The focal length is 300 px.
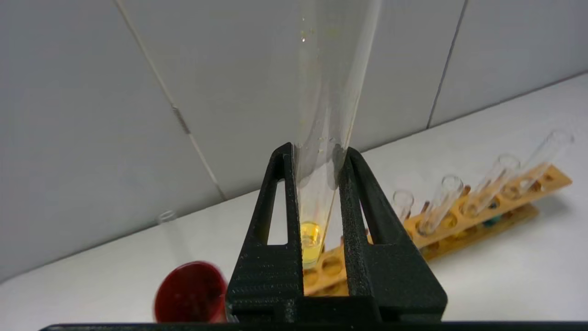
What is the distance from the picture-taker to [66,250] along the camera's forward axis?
482 millimetres

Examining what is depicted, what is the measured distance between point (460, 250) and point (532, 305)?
0.304 feet

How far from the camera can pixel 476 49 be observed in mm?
454

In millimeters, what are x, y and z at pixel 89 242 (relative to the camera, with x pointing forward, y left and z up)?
(488, 334, -132)

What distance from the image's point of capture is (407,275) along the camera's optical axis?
0.072m

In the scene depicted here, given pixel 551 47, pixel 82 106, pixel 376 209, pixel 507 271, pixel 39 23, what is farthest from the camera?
pixel 551 47

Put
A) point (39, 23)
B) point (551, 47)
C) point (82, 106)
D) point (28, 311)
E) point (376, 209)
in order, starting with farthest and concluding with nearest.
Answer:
point (551, 47), point (28, 311), point (82, 106), point (39, 23), point (376, 209)

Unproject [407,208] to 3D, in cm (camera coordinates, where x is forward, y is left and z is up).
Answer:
(45.0, -17.7, -6.9)

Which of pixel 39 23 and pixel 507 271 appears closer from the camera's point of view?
pixel 39 23

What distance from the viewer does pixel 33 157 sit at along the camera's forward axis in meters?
0.353

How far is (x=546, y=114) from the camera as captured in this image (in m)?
0.539

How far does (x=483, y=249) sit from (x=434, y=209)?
121 mm

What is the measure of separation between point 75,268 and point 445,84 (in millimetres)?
673

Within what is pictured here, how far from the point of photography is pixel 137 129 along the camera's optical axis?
0.372 m

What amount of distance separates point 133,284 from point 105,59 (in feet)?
1.056

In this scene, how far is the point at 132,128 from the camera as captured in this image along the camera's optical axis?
1.211 feet

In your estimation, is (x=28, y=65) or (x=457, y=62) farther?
(x=457, y=62)

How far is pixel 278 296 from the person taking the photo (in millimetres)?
68

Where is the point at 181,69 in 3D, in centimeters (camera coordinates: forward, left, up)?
(33.9, 12.6, 10.8)

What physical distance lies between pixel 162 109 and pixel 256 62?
0.129m

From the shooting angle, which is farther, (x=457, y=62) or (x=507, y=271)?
(x=457, y=62)

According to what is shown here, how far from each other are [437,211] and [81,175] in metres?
0.458

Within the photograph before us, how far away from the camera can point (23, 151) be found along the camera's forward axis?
1.128 feet
